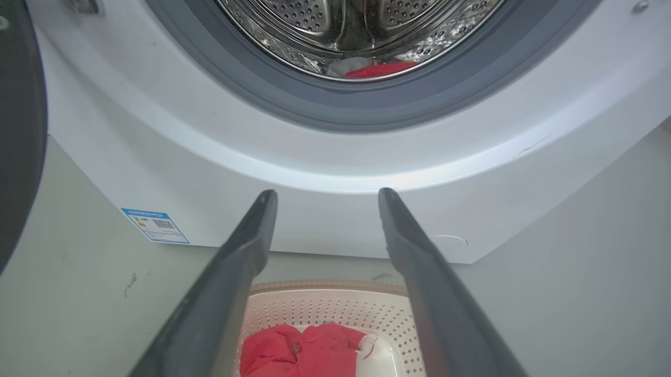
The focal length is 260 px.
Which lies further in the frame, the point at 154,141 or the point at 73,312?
the point at 73,312

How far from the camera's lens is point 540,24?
185mm

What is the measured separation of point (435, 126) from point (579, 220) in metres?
0.633

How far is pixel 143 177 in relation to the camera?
0.313 metres

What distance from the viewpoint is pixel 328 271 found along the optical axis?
1.583ft

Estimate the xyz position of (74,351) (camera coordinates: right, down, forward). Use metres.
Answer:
(-0.400, 0.261, 0.374)

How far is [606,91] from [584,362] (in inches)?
19.36

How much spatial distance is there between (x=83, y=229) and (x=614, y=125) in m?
0.810

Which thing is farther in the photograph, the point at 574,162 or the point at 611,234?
the point at 611,234

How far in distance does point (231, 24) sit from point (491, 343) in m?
0.323

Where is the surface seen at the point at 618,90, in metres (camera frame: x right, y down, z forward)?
(0.241, -0.078, 0.206)

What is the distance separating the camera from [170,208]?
368 millimetres

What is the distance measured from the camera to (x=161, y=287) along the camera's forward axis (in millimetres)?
443

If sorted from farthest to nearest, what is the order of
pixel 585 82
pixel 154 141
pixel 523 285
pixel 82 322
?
pixel 523 285 > pixel 82 322 > pixel 154 141 > pixel 585 82

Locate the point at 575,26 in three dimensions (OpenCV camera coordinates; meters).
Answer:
(0.182, -0.118, 0.185)

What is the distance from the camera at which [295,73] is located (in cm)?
30.2

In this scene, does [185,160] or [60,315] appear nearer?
[185,160]

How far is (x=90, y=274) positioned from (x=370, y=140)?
1.773ft

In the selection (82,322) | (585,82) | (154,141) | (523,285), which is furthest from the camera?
(523,285)

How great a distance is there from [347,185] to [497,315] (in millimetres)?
399

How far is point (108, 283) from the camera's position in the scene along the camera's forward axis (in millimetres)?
439

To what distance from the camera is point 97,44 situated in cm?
20.5

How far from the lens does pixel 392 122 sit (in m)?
0.259
